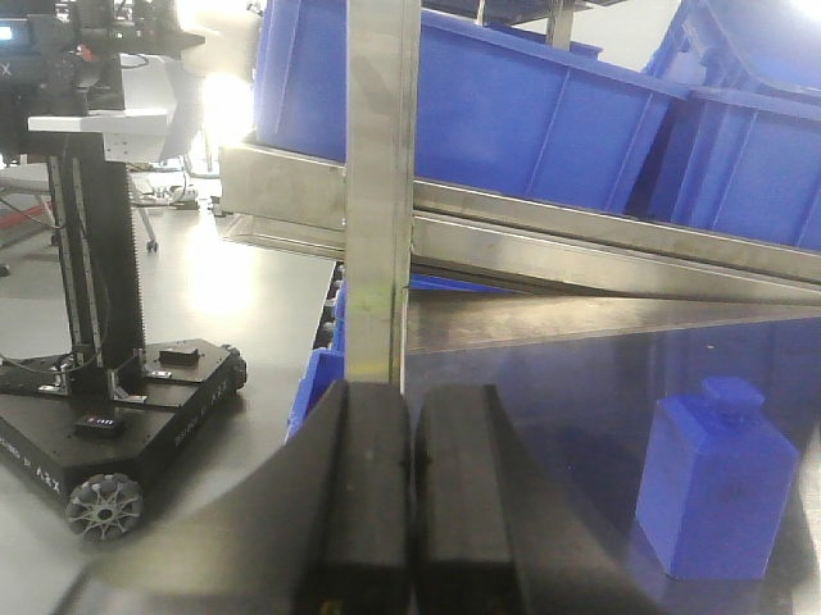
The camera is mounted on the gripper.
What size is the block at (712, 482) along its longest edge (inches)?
3.6
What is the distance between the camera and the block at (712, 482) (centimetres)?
26.5
